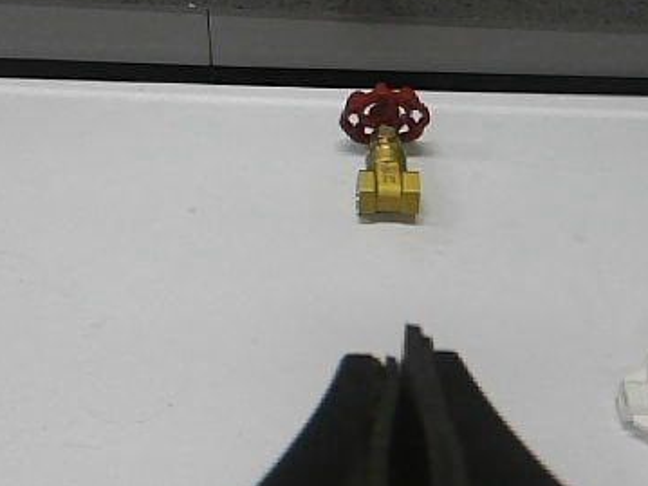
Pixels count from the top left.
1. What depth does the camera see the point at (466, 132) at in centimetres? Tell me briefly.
The camera is separated from the point at (466, 132) by 54.7 centimeters.
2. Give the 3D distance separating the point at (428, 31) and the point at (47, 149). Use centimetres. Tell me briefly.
Taking depth into account, the point at (428, 31) and the point at (47, 149) are 24.2 centimeters apart.
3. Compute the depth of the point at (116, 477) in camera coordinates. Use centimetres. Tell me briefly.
The estimated depth of the point at (116, 477) from the camera is 37.9 centimeters.
